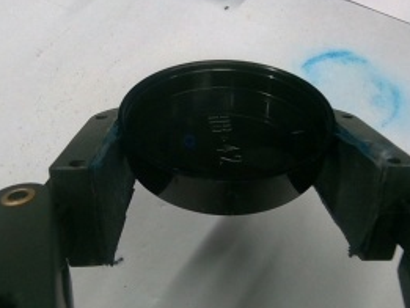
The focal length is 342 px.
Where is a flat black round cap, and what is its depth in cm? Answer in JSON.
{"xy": [227, 136], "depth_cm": 9.6}
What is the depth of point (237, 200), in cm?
6.9
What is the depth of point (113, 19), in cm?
20.3
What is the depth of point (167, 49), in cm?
18.6
